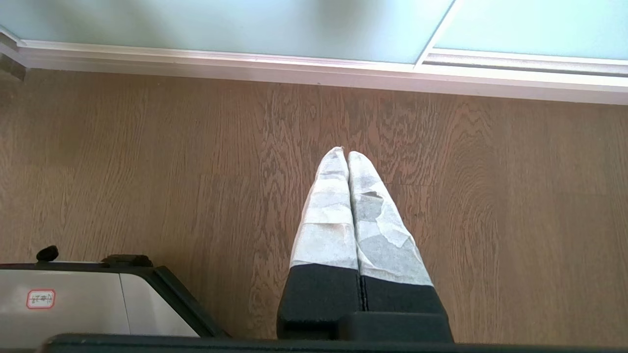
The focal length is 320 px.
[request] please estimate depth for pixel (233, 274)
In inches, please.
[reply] 26.6 inches
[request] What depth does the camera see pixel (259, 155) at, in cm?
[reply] 72.5 centimetres
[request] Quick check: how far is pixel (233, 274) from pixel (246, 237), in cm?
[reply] 8.4 centimetres
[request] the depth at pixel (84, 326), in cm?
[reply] 40.4 centimetres
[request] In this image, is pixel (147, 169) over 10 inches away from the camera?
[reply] yes
